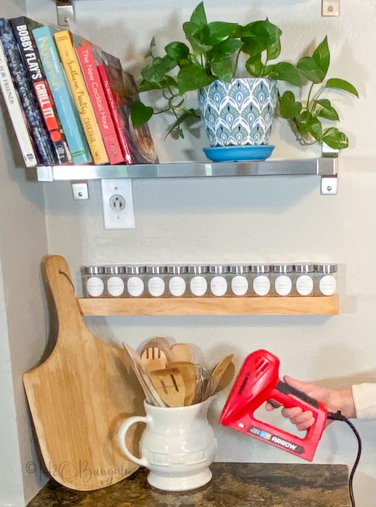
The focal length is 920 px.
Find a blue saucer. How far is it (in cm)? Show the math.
Position in the image: (238, 153)
Endpoints: (205, 154), (272, 151)
Apparent span = √((272 - 205)² + (154 - 151)²) = 67 px
Physical span ≈ 12.4 cm
Depth = focal length × physical span / apparent span = 920 × 12.4 / 67 = 170.3 cm
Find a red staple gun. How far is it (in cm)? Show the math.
Position in the image: (278, 391)
Endpoints: (238, 374), (315, 449)
Apparent span = √((315 - 238)² + (449 - 374)²) = 107 px
Physical span ≈ 20.7 cm
Depth = focal length × physical span / apparent span = 920 × 20.7 / 107 = 178.0 cm
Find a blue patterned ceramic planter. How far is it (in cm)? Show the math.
Position in the image: (238, 111)
Endpoints: (203, 121), (275, 101)
Apparent span = √((275 - 203)² + (121 - 101)²) = 75 px
Physical span ≈ 13.9 cm
Depth = focal length × physical span / apparent span = 920 × 13.9 / 75 = 170.5 cm
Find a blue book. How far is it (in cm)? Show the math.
Position in the image: (62, 94)
Endpoints: (40, 27), (84, 163)
Apparent span = √((84 - 40)² + (163 - 27)²) = 143 px
Physical span ≈ 26.0 cm
Depth = focal length × physical span / apparent span = 920 × 26.0 / 143 = 167.3 cm
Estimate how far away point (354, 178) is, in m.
1.85
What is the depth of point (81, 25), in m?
1.88
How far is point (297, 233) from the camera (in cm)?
189.2
